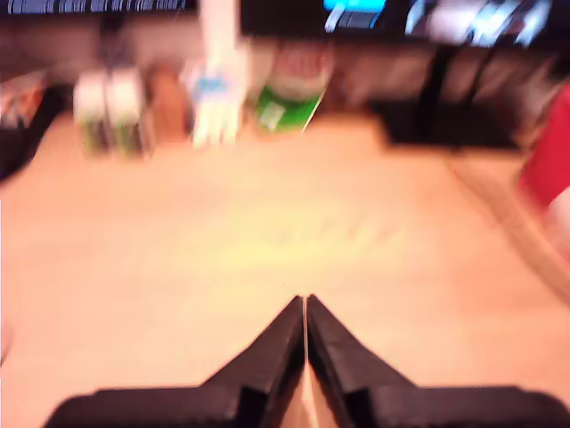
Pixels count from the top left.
What's the range from the camera to the spot at pixel (177, 360)?
=> Approximately 24.7 cm.
What's the range from the camera to the spot at pixel (428, 115)?
=> Approximately 58.5 cm.
What's the range from the camera to the spot at pixel (185, 251)?
=> Approximately 32.9 cm.
What's the range from the camera to the spot at pixel (205, 366)?
=> Approximately 24.5 cm.
What's the range from the camera to the spot at pixel (549, 359)?
=> Approximately 26.1 cm.
What's the range from the camera to the spot at pixel (424, 325)?
=> Approximately 27.9 cm.
